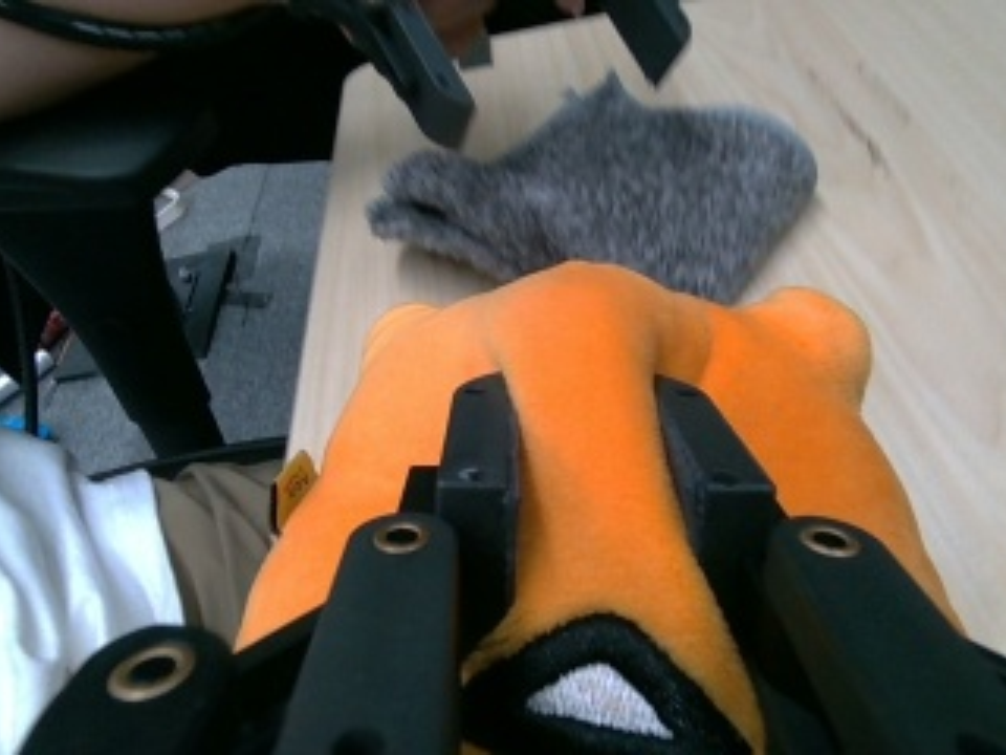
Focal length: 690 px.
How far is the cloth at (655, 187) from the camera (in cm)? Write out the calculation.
Actual size ≈ 16.4 cm
Edges: (398, 165), (805, 201)
Size in pixels = √((805 − 398)² + (201 − 165)²) = 409 px
Depth = focal length × actual size / size in pixels = 690 × 16.4 / 409 = 27.7 cm
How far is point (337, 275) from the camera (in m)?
0.316
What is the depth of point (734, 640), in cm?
7.3
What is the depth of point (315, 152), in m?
1.290
